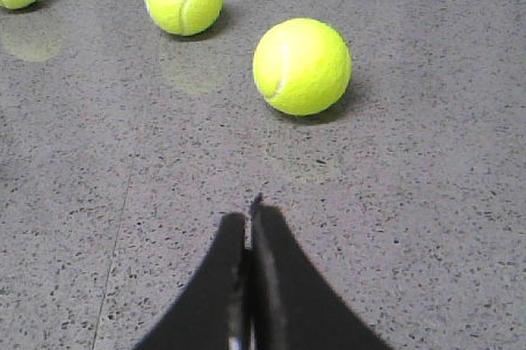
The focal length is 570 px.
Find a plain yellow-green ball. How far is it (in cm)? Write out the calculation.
Location: (303, 57)
Edges: (253, 66), (351, 66)
Apparent size = 351 − 253 = 98 px
True size ≈ 6.5 cm
Depth = focal length × true size / apparent size = 570 × 6.5 / 98 = 37.8 cm
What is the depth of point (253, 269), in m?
0.091
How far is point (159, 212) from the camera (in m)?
0.340
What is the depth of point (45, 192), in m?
0.365
